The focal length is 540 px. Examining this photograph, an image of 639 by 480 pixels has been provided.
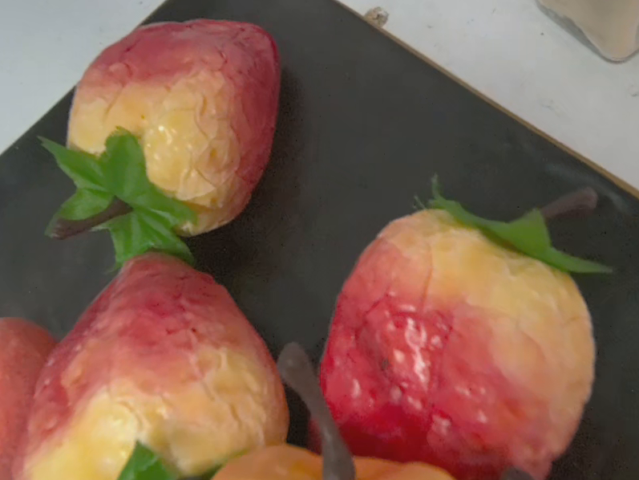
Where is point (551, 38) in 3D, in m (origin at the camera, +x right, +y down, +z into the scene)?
(0.081, -0.067, 0.186)

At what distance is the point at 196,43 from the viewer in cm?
14.4

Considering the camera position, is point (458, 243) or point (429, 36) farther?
point (429, 36)

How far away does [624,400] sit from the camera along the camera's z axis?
0.429ft

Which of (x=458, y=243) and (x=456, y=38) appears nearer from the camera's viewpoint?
(x=458, y=243)

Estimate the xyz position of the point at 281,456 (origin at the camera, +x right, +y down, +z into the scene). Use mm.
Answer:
(-6, 32, 89)

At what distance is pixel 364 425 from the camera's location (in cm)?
10.6

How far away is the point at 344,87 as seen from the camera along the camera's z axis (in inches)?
7.02

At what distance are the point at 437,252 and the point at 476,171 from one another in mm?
58

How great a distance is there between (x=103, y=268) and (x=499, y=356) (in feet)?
0.410

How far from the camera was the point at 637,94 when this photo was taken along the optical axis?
0.569 ft

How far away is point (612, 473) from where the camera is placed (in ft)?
0.419

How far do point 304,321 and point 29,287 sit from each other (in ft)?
0.305

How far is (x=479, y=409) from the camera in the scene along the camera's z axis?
98 mm

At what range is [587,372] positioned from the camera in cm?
10.7

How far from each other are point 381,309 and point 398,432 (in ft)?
0.068

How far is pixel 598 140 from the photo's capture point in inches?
6.68

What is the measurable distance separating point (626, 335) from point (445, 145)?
6.6 centimetres

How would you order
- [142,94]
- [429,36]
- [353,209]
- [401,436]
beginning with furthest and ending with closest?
[429,36] > [353,209] > [142,94] > [401,436]

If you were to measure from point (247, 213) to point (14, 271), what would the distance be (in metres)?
0.081

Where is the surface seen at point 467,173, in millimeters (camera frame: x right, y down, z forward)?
(43, -19, 157)

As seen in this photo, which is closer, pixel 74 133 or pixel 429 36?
pixel 74 133

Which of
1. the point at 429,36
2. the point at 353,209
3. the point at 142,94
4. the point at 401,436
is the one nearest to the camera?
the point at 401,436
